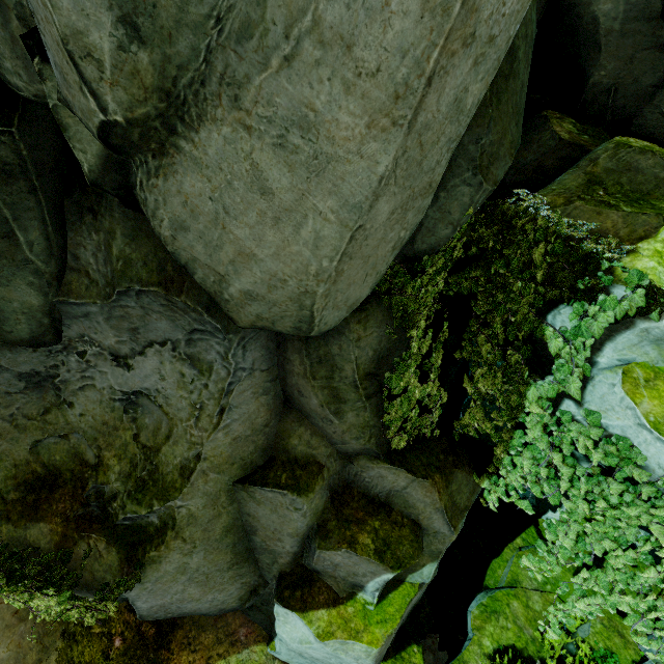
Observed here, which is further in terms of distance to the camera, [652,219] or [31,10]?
[652,219]

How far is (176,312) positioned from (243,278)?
1.21 metres

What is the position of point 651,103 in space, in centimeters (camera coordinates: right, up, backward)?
(556, 398, -578)

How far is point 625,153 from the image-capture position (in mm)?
4695

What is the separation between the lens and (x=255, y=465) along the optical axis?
527 centimetres

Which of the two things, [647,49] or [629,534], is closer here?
[629,534]

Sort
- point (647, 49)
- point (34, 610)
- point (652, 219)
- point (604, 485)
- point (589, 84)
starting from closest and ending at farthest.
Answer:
point (604, 485) → point (652, 219) → point (34, 610) → point (647, 49) → point (589, 84)

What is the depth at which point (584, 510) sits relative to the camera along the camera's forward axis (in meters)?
4.01

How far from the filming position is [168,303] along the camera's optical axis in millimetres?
3762

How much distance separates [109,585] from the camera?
4.53 metres

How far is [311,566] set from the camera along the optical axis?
18.1ft

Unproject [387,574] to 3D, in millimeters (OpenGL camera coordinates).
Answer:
(842, -3677, -5039)

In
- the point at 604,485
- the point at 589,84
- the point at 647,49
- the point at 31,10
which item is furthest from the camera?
the point at 589,84

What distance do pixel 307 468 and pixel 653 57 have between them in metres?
8.75

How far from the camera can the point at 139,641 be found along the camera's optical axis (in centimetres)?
547

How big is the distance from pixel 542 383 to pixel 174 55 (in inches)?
192

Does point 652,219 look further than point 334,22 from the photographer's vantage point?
Yes

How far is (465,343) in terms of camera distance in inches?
218

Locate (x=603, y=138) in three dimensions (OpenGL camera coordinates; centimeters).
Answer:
(497, 354, -608)

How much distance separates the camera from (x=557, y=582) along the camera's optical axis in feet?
30.5

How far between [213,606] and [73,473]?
3282 mm

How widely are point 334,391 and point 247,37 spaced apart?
3.89 meters

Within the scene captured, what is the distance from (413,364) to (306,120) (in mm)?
3529
